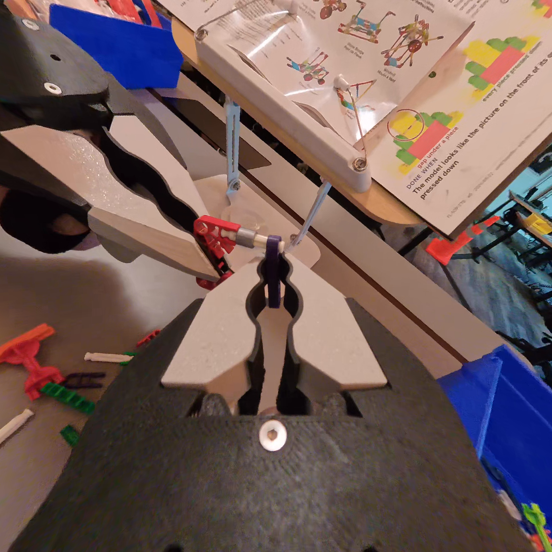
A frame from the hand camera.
Q1. Which lies at the greater depth: the point at <532, 3> or the point at <521, 366>? Tell me briefly.
A1. It would be the point at <521, 366>.

Q2. Is it more than 600 cm from the camera to the point at <517, 330>?
A2. no

Q3. Quick one: the point at <354, 73> nearer the lens than the point at <81, 186>?
A3. no

Q4. Could you estimate how far the point at <214, 43> is from the camera? Tell me briefly.
A4. 20.6 cm.

Q5. Compute the depth of the point at <263, 19> in camera coordinates. Tell me briefly.
A5. Looks like 21.6 cm.

